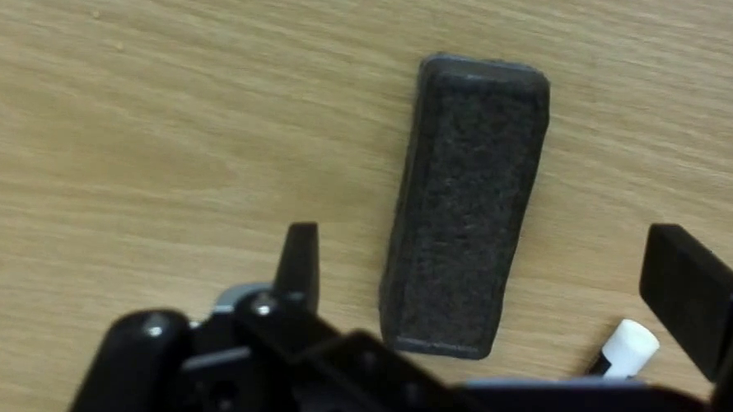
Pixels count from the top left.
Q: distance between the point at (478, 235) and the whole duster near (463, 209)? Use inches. 0.5 inches
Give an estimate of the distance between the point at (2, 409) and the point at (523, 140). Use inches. 12.0 inches
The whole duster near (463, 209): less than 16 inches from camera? Yes
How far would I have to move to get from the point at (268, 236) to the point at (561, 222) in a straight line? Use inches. 5.3 inches
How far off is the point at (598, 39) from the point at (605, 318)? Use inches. 5.2 inches
